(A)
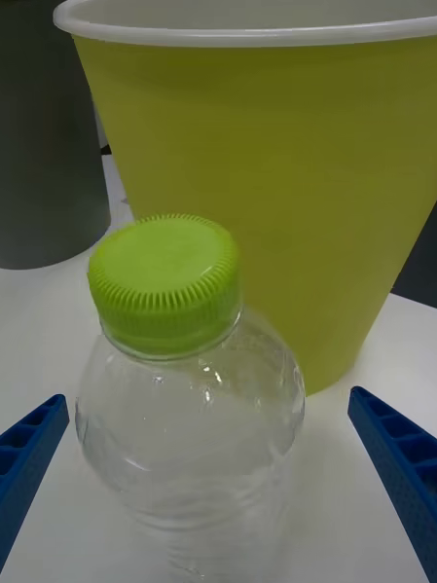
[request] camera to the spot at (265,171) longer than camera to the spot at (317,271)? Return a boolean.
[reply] False
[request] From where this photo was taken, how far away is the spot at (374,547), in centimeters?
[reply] 21 cm
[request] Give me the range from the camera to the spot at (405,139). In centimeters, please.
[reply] 14 cm
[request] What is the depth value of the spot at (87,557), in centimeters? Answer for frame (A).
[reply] 21 cm
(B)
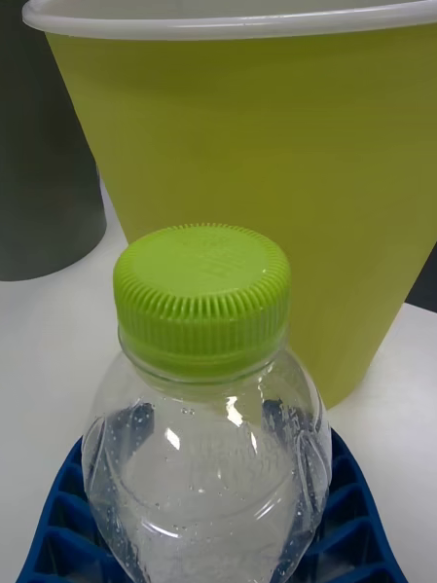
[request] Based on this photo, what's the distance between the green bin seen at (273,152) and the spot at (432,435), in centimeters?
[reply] 22 cm
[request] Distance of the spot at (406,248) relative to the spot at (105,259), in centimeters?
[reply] 32 cm
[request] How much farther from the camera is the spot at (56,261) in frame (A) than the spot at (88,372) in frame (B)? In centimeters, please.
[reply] 11 cm
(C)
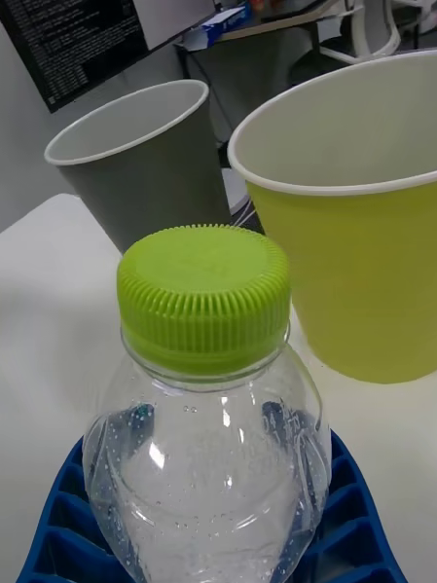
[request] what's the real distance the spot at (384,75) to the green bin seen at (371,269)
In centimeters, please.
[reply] 20 cm
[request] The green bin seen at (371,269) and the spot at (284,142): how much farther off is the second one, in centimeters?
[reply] 10 cm
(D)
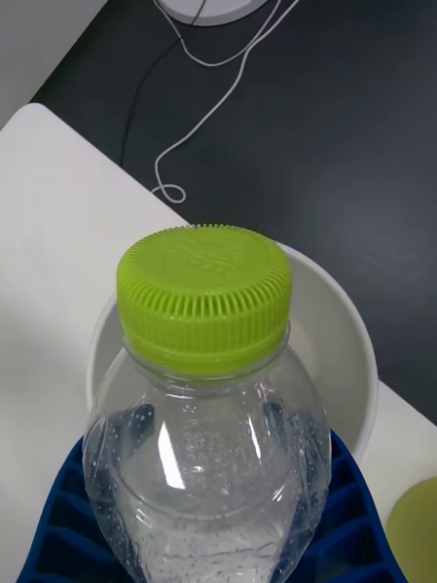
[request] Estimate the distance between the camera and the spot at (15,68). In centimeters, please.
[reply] 149 cm
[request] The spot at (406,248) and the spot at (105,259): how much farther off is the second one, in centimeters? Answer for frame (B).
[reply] 25 cm
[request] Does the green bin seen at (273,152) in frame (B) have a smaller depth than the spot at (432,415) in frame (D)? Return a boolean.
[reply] True
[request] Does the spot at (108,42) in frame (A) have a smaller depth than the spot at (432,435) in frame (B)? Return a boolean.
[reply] True
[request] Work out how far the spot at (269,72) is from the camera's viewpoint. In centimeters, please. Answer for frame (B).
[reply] 10 cm
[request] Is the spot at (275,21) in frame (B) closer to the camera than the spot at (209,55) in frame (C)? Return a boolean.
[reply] True
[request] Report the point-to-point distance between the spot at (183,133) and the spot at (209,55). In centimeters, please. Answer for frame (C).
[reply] 245 cm
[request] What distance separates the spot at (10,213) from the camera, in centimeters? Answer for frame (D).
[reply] 62 cm
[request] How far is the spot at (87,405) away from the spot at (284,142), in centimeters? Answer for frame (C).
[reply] 37 cm
